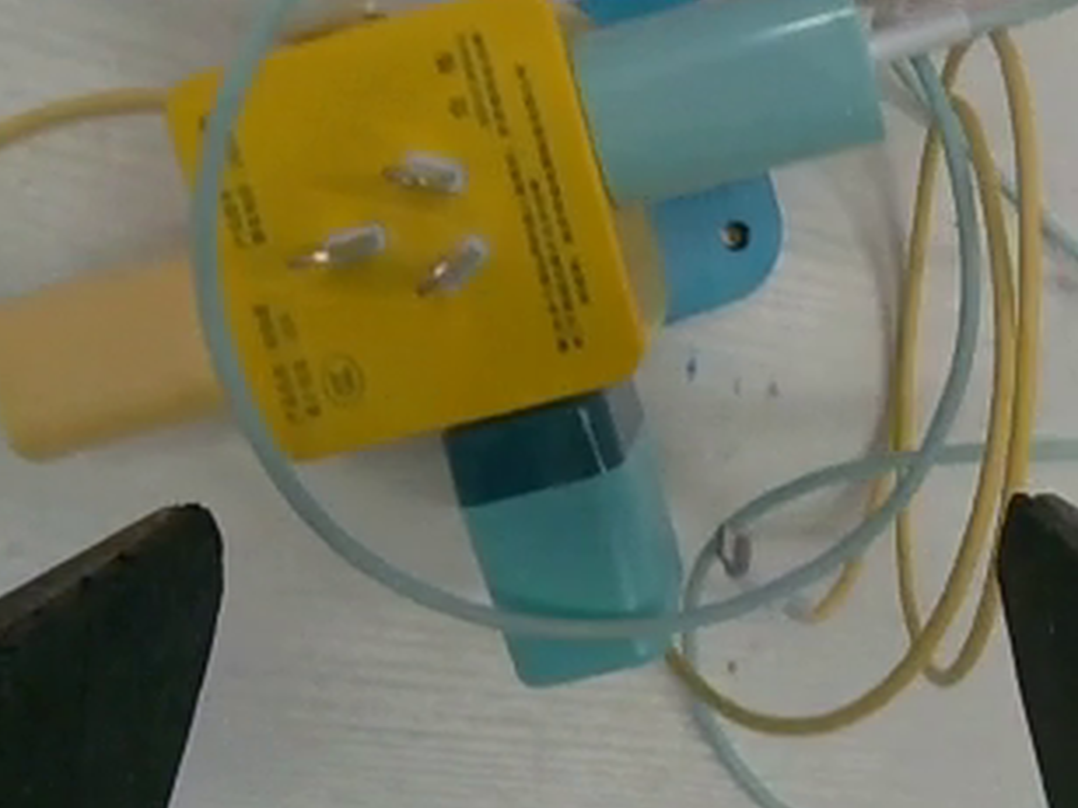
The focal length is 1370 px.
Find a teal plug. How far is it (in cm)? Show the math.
Pixel: (736, 75)
Endpoints: (588, 124), (874, 55)
Span in pixels = √((874 - 588)² + (124 - 55)²) = 294 px
Real span ≈ 4.3 cm
Depth = focal length × real span / span in pixels = 1370 × 4.3 / 294 = 20.0 cm
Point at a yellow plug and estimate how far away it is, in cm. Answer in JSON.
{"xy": [89, 362], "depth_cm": 21.1}
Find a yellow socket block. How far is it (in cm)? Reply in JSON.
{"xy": [404, 243], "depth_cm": 19.8}
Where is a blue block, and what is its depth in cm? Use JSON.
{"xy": [568, 540], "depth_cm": 20.8}
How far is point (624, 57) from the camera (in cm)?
19.9
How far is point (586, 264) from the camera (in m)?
0.198
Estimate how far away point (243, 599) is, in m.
0.258
